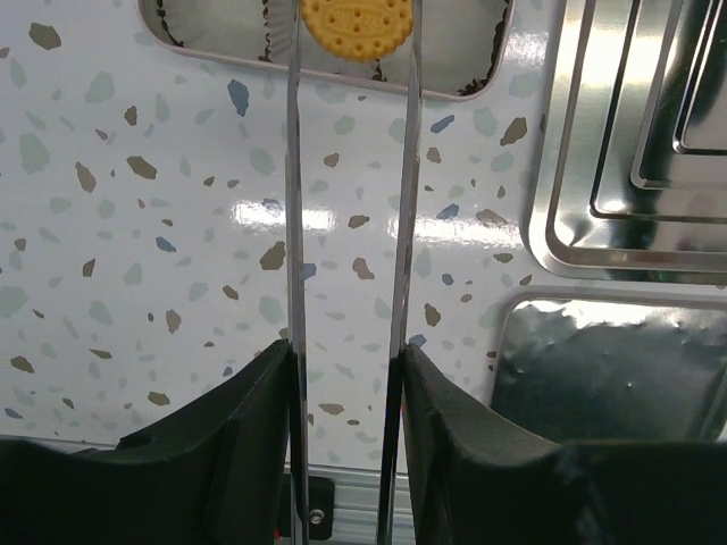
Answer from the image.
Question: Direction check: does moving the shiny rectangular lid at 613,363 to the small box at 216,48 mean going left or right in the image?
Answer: left

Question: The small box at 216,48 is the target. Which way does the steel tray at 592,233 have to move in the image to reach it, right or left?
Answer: left

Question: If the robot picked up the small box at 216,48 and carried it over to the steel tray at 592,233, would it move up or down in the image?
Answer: down

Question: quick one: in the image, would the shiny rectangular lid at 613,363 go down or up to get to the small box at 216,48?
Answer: up

